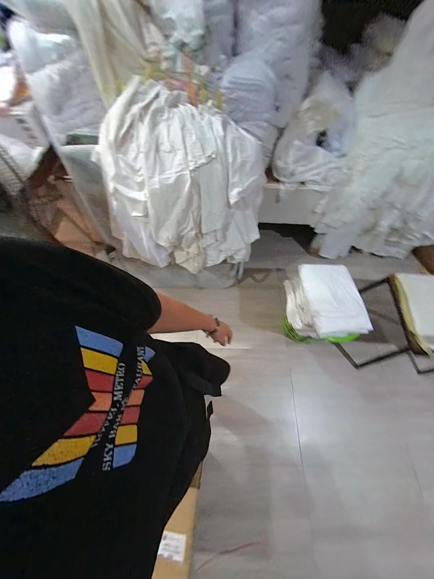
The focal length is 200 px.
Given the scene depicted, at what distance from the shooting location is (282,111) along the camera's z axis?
0.977 metres

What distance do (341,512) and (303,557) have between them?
0.282 meters

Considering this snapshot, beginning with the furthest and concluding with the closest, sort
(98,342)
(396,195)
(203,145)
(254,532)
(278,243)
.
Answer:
1. (278,243)
2. (396,195)
3. (254,532)
4. (203,145)
5. (98,342)

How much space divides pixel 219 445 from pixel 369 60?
247.8 centimetres

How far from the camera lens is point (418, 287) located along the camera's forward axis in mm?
1117

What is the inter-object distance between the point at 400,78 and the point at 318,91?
15.98 inches

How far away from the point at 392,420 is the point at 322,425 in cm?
41.0

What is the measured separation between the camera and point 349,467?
1.113 meters

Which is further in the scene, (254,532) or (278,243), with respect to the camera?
(278,243)

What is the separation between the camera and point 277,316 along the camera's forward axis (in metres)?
1.479

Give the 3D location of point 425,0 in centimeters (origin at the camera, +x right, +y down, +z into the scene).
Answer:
(98.0, -135.5, 96.1)

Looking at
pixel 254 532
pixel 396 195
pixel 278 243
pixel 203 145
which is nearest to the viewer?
pixel 203 145

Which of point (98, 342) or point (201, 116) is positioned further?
point (201, 116)

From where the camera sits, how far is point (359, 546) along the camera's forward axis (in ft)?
3.216

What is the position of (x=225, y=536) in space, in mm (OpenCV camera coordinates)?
(41, 1195, 991)

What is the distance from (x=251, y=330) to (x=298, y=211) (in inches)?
33.11

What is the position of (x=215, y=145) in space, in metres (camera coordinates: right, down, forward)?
(-0.005, -0.509, 0.725)

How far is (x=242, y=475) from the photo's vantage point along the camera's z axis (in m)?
1.087

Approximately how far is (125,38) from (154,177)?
23.40 inches

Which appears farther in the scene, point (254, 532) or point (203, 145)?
point (254, 532)

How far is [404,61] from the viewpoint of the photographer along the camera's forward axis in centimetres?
106.7

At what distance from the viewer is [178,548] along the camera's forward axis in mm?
618

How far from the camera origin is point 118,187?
0.793 meters
